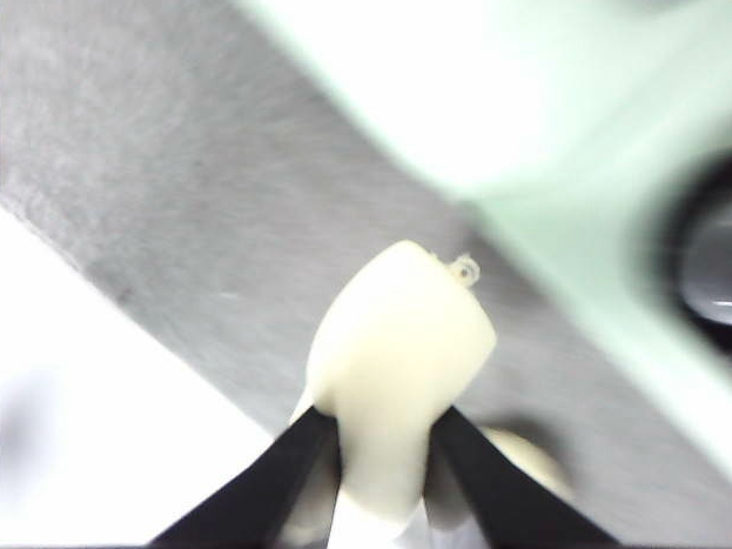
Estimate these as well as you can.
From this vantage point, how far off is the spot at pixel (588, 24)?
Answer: Depth: 5.8 inches.
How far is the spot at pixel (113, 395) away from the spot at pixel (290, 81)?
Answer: Approximately 6.8 inches.
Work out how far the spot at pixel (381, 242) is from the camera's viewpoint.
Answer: The camera is 8.3 inches from the spot at pixel (381, 242).
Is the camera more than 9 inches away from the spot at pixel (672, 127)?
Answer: nope
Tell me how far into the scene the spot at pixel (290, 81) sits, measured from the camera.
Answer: 7.8 inches or so.
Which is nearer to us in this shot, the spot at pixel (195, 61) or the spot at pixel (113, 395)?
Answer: That's the spot at pixel (195, 61).
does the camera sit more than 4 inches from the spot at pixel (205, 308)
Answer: yep
